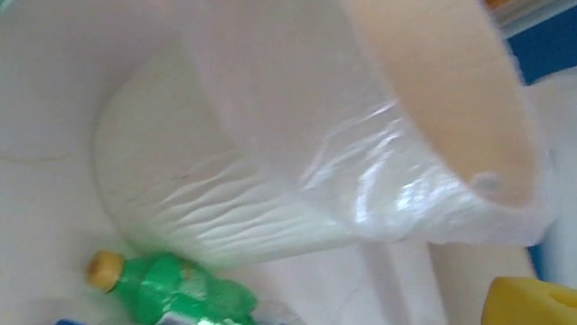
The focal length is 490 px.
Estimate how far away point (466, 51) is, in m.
0.438
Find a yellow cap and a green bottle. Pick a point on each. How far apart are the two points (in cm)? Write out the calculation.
Yellow cap: at (105, 269), depth: about 37.9 cm
Green bottle: at (169, 294), depth: about 39.3 cm
Gap across the image: about 5.3 cm
Depth gap = 39.3 - 37.9 = 1.4 cm
Total distance = sqrt(gap across the image^2 + depth gap^2) = sqrt(5.3^2 + 1.4^2) = 5.5 cm
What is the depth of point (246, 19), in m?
0.285
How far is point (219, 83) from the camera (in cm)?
29.5
